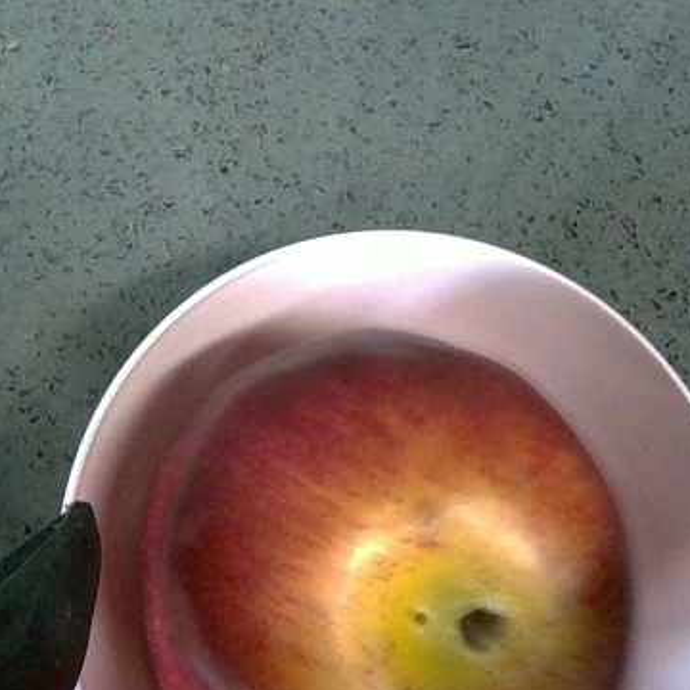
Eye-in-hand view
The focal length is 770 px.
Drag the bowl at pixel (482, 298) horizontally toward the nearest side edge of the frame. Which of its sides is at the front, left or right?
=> right
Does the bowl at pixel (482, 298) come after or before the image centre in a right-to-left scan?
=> before
